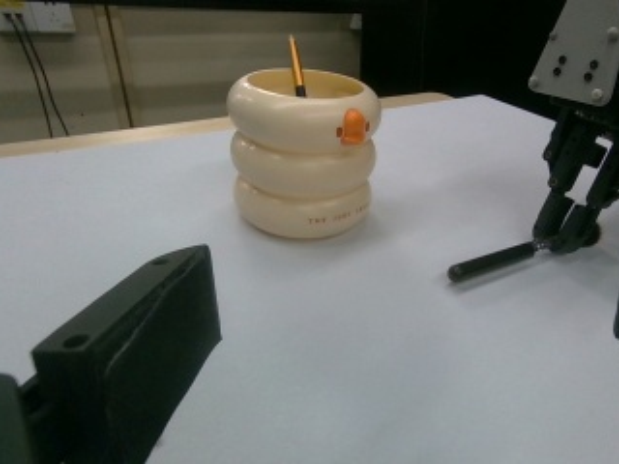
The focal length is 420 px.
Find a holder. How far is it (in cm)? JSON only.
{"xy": [304, 161], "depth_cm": 26.3}
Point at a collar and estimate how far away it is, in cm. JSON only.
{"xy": [542, 248], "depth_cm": 31.4}
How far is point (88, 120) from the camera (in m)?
1.29
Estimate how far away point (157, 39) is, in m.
1.32
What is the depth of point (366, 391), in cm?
19.9
